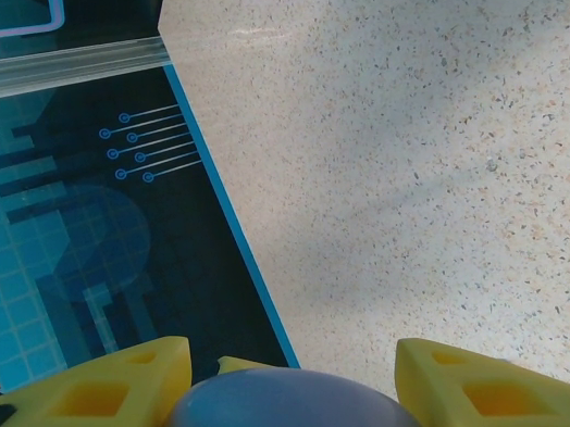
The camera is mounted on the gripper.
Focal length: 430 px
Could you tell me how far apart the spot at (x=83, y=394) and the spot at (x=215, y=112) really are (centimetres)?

That's roughly 56.3 centimetres.

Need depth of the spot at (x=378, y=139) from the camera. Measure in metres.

Estimated at 0.338 metres.

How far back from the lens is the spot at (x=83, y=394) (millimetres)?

About 73 millimetres from the camera.

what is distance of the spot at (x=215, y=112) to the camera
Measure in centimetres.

About 60.4 centimetres.

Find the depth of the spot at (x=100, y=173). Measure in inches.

Depth: 27.1 inches.

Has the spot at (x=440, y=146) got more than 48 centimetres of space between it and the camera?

No

